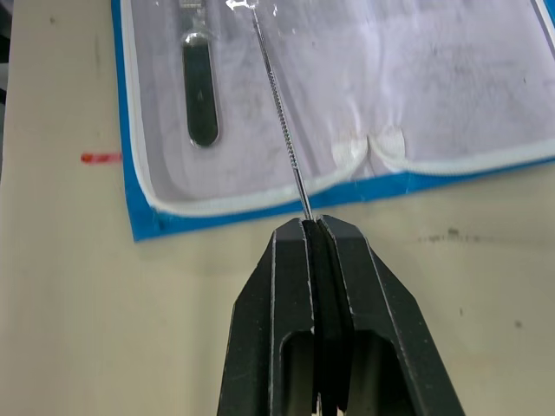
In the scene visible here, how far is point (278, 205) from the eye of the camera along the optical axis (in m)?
0.122

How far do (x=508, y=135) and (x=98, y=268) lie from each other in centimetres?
16.5

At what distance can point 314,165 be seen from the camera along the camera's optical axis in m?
0.126

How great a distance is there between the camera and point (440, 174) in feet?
0.421

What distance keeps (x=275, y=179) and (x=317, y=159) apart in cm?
1.8

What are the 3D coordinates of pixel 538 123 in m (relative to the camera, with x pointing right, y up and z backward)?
(0.107, 0.034, -0.138)

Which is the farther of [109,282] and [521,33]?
[521,33]

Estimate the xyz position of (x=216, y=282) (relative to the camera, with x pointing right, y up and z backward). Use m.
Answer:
(-0.022, -0.027, -0.119)

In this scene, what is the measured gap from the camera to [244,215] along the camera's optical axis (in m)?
0.123

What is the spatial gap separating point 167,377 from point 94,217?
62mm

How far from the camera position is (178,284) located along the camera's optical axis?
118 millimetres

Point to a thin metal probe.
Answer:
[282, 120]

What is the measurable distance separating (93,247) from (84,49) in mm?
83

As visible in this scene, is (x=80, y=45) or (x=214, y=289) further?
(x=80, y=45)

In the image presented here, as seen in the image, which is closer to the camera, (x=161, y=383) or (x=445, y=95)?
(x=161, y=383)

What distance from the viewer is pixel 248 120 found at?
0.424 feet

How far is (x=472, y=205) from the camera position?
5.04 inches

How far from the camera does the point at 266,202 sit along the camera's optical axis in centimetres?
12.0
